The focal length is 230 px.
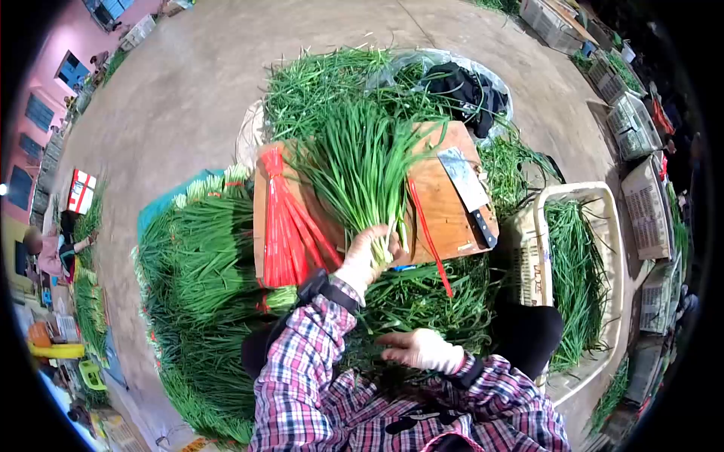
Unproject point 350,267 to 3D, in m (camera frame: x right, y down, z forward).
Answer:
(-0.009, 0.093, 0.391)

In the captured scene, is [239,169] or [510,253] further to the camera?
[239,169]

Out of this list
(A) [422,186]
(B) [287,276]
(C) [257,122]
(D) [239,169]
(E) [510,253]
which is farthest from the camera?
(C) [257,122]

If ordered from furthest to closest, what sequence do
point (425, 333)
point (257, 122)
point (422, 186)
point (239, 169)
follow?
point (257, 122) > point (239, 169) > point (422, 186) > point (425, 333)

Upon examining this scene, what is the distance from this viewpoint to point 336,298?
0.35 metres

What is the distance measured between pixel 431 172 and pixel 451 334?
1.292 ft

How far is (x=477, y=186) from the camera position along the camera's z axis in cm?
52.0

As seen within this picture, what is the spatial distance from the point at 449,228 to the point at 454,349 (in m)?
0.28

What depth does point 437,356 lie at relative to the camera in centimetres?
30.7

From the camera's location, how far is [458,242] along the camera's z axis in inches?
19.70

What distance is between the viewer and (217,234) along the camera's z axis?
2.173 ft

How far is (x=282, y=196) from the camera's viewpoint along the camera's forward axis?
1.746 ft

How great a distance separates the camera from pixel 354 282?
384 millimetres

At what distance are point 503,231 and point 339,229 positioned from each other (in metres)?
0.53

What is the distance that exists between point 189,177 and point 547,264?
137.6 centimetres

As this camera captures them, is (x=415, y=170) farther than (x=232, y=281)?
No

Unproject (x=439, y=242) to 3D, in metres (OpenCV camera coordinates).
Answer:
(0.193, 0.070, 0.511)

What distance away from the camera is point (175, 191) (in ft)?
2.88

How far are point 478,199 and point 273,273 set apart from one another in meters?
0.52

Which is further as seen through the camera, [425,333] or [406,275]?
[406,275]

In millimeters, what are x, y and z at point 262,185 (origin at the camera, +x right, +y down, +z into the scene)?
(-242, -72, 562)

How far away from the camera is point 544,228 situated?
0.41m

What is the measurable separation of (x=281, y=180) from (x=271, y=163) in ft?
0.18
